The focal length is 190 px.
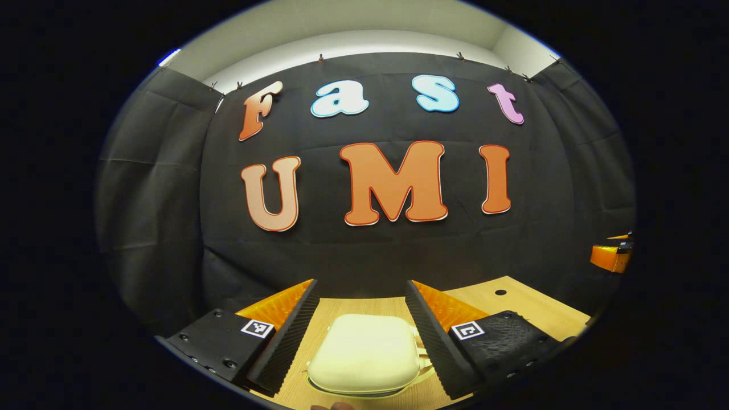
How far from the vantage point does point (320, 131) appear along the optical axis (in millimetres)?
647

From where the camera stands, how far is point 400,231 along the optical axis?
2.233 ft

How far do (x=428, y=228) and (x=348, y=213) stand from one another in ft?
1.04

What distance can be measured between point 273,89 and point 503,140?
1119 mm

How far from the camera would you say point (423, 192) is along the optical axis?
0.65 m

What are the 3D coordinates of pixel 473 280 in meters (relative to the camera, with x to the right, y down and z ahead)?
(0.535, 0.395, 0.707)

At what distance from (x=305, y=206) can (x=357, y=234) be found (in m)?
0.24

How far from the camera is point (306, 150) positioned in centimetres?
66.2

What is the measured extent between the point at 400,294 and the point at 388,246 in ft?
0.95

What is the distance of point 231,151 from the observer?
68.1 cm

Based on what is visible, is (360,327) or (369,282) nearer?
(360,327)

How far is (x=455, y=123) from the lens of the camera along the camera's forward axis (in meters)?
0.58

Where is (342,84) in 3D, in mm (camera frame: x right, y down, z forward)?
(-92, -603, 604)

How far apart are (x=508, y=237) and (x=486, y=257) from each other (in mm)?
161

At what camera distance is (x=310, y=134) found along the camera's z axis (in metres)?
0.65

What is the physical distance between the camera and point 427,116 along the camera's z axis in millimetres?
591

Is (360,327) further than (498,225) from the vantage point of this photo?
No

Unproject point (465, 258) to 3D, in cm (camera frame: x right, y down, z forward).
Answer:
(44.8, 25.0, 69.0)

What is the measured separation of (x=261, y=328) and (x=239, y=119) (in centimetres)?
101.9

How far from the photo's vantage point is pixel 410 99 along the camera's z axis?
1.934 ft

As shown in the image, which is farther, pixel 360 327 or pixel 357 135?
pixel 357 135
